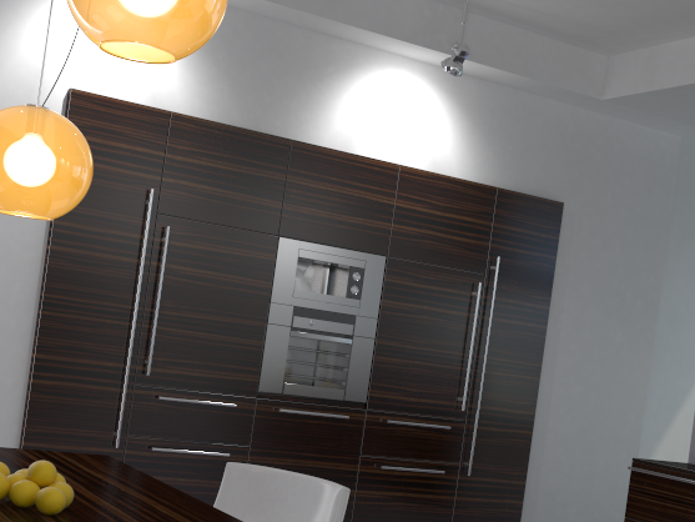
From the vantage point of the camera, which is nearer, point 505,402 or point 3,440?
point 3,440

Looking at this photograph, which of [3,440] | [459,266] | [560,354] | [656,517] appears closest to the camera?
[3,440]

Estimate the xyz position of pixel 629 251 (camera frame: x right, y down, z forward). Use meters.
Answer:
(2.08, -0.06, 8.36)

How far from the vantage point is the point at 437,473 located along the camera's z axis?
292 inches

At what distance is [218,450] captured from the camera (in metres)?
6.60

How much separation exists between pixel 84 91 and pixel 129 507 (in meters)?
3.80

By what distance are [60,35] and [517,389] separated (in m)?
3.85

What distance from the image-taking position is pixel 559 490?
26.4 ft

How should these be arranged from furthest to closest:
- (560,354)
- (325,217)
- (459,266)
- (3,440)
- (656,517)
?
(560,354) → (459,266) → (325,217) → (656,517) → (3,440)

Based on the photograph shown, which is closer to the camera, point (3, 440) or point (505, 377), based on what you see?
point (3, 440)

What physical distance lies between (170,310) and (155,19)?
4247mm

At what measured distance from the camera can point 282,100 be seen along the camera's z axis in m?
6.88

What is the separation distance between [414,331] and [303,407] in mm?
947

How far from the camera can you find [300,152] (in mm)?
6876

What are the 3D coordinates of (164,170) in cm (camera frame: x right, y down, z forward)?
(-107, -52, 642)

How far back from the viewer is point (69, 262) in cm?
613

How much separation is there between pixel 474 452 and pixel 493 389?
0.46 meters

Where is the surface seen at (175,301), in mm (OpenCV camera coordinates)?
(-1011, 238, 6452)

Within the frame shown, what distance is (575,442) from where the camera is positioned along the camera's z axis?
812 cm

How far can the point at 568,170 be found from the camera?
26.4ft

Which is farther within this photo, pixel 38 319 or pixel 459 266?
pixel 459 266

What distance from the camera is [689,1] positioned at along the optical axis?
657 cm

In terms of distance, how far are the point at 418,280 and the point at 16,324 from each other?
2.65 meters
